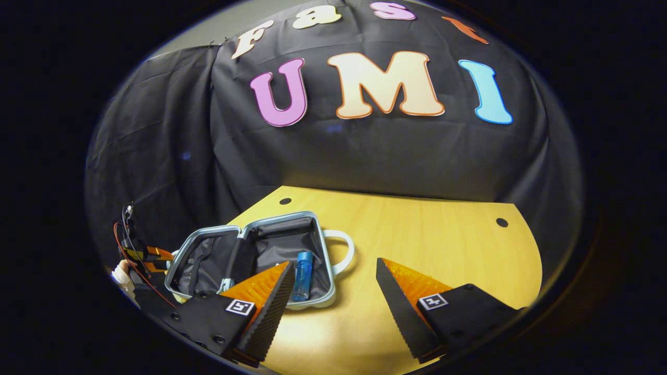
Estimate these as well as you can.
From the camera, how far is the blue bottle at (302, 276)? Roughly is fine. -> 33 cm
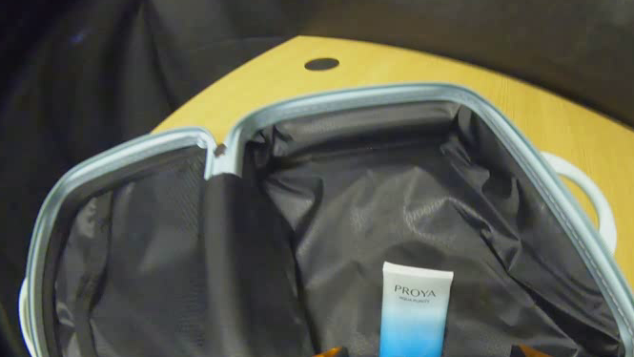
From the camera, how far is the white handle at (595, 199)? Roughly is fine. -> 23 cm
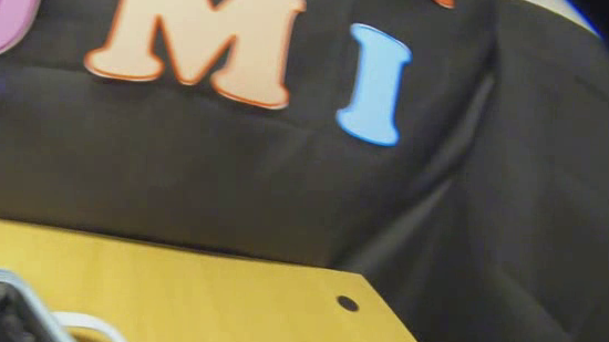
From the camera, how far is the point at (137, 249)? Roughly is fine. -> 55 cm
